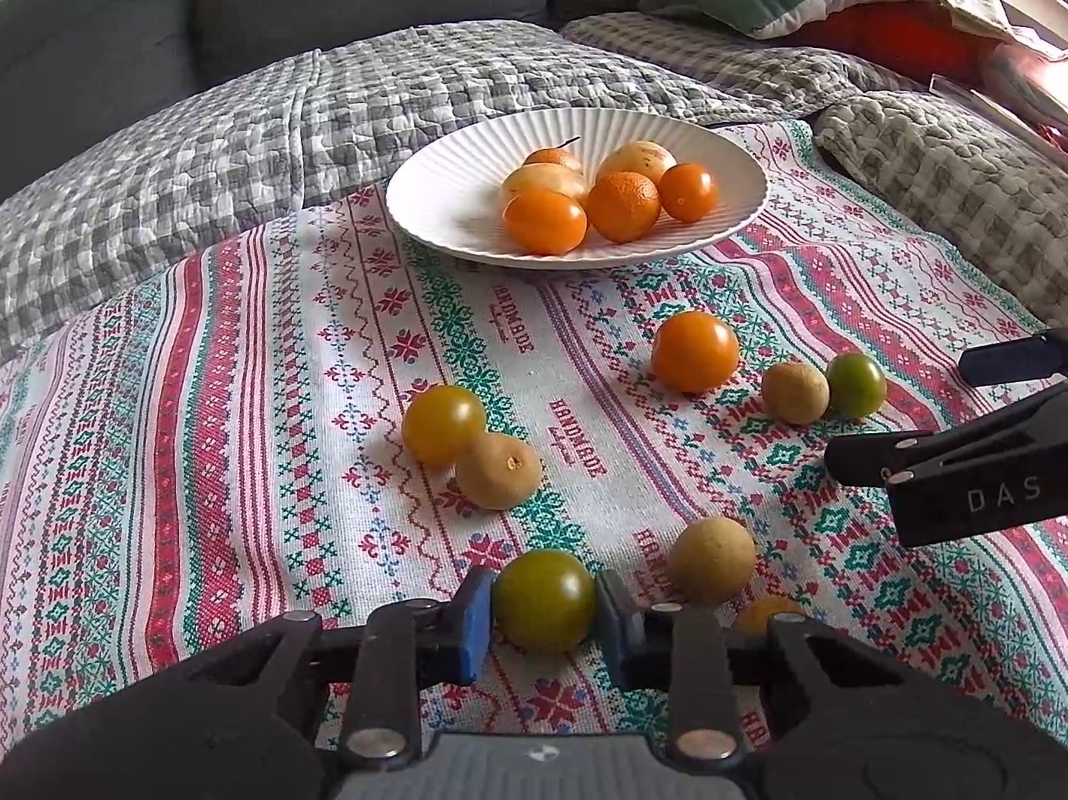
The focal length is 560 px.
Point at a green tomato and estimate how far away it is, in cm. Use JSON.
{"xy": [544, 600], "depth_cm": 14.1}
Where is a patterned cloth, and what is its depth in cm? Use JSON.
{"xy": [189, 468], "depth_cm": 20.7}
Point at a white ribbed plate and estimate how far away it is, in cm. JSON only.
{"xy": [444, 196], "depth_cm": 30.0}
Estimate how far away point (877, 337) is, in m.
0.237
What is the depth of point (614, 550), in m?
0.182
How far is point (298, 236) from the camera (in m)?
0.310
